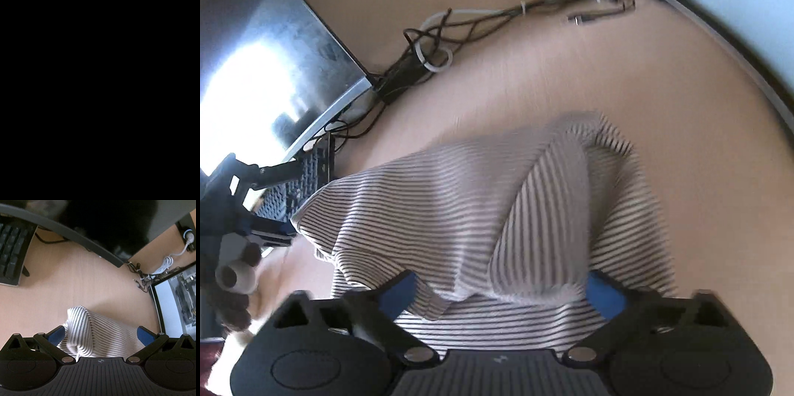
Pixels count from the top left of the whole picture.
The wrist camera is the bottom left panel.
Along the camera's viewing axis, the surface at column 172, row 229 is 31.0 centimeters out.
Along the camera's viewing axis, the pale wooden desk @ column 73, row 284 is 23.4 centimeters out.
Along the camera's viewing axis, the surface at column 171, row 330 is 38.6 centimeters out.
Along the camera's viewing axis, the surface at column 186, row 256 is 41.2 centimeters out.
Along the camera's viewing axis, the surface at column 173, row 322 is 39.3 centimeters out.
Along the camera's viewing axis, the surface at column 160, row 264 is 49.2 centimeters out.
